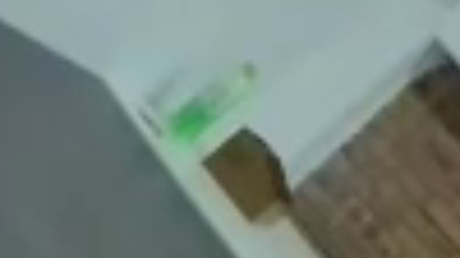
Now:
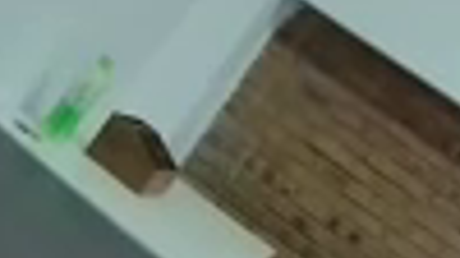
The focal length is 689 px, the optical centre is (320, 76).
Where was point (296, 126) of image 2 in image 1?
[413, 186]
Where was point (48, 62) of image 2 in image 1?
[186, 56]
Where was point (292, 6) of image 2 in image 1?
[436, 59]
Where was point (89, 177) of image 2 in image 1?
[204, 189]
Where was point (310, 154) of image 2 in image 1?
[421, 219]
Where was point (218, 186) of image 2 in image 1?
[316, 230]
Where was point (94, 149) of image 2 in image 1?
[213, 161]
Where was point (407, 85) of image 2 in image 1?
out of view
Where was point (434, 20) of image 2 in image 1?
out of view
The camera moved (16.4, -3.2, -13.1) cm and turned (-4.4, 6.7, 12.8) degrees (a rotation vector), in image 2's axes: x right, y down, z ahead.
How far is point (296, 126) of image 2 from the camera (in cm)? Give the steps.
In image 1: (413, 186)
Lens distortion: small
Without the rotation = (413, 186) rotated by (4.4, -6.7, -12.8) degrees = (348, 118)
Parallax in x = 348 - 296 = 52 px
Pixels from centre = 348 - 320 = 28 px
Depth = (focal length × move right - pixels from centre × move ahead) / parallax = (689 × 16.4 - 28 × (-13.1)) / 52 = (11299.6 - (-366.8)) / 52 = 11666.4 / 52 = 224.4 cm
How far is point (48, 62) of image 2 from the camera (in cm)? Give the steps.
In image 1: (186, 56)
Lens distortion: too large to triangulate
Depth by eye ≈ 148.8 cm
